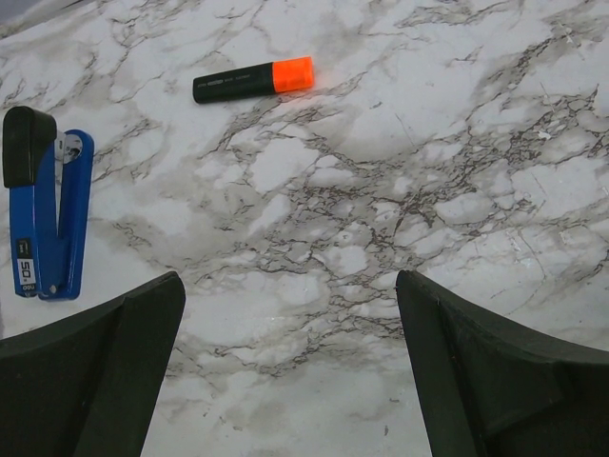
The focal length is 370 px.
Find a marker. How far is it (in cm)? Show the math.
Position in the image: (269, 78)
Edge pixels: (193, 90), (312, 71)
Apparent size = √((312 - 193)² + (90 - 71)²) = 121 px
True size ≈ 10.4 cm
Depth = focal length × true size / apparent size = 370 × 10.4 / 121 = 31.8 cm
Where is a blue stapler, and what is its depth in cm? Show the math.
Position in the image: (45, 159)
Edge pixels: (43, 299), (49, 115)
Apparent size = √((49 - 43)² + (299 - 115)²) = 184 px
True size ≈ 14.5 cm
Depth = focal length × true size / apparent size = 370 × 14.5 / 184 = 29.2 cm
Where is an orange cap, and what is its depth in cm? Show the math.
Position in the image: (292, 75)
Edge pixels: (273, 78), (312, 71)
Apparent size = √((312 - 273)² + (78 - 71)²) = 40 px
True size ≈ 3.3 cm
Depth = focal length × true size / apparent size = 370 × 3.3 / 40 = 30.5 cm
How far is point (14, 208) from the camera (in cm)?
27.6
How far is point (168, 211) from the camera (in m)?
0.309
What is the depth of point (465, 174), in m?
0.279
